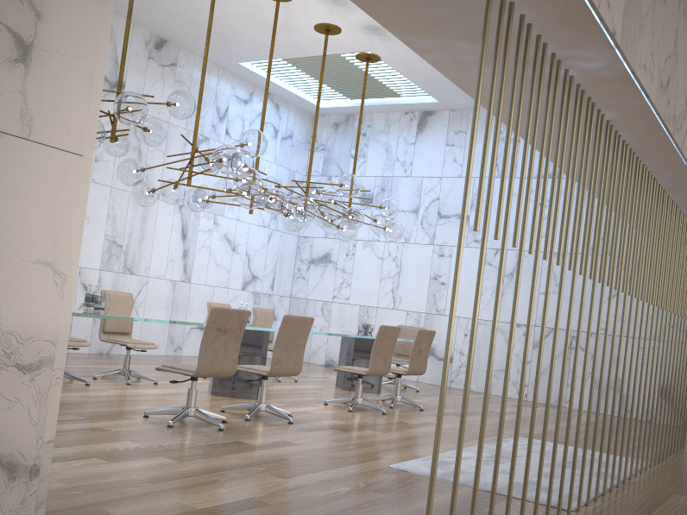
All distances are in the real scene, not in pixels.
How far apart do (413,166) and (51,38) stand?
13.6 m

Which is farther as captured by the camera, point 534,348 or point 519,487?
point 534,348

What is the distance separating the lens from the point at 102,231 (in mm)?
11210

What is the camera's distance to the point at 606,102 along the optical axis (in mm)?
4619

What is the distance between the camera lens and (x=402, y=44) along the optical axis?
36.5 ft

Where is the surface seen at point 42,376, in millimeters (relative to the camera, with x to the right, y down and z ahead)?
(-421, 167, 1050)

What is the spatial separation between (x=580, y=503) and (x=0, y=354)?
15.2ft

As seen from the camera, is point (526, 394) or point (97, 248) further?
point (526, 394)

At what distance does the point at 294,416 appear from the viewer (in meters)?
7.50

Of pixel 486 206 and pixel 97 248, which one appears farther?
pixel 97 248

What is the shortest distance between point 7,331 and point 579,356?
12.3 meters

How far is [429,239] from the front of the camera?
1407cm

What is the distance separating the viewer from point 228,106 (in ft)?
44.2

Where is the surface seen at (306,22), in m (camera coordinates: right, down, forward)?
(-0.51, -3.25, 10.70)

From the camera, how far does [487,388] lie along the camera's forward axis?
3348 mm

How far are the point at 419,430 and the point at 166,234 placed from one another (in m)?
6.33

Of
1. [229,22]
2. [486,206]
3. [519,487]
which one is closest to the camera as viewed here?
[486,206]

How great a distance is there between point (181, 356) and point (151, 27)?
17.3 ft

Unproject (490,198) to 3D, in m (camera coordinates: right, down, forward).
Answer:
(0.61, -0.24, 3.20)

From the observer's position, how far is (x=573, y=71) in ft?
13.6

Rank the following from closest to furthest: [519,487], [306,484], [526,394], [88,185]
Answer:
[88,185] → [306,484] → [519,487] → [526,394]

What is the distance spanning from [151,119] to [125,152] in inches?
16.3

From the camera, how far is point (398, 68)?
40.0 ft
